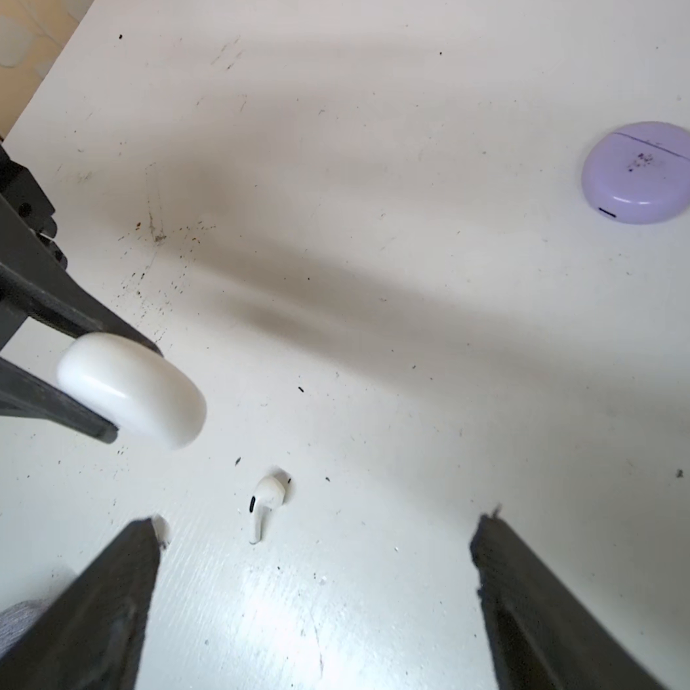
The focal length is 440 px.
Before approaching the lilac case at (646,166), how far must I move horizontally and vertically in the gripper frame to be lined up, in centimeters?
15.8 cm right / 4.4 cm up
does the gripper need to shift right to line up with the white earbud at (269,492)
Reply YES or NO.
NO
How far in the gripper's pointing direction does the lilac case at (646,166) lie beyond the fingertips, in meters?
0.147 m
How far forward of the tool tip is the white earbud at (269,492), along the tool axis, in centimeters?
10.3 cm
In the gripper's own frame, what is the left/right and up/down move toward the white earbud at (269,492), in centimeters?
2.1 cm left / 10.6 cm down
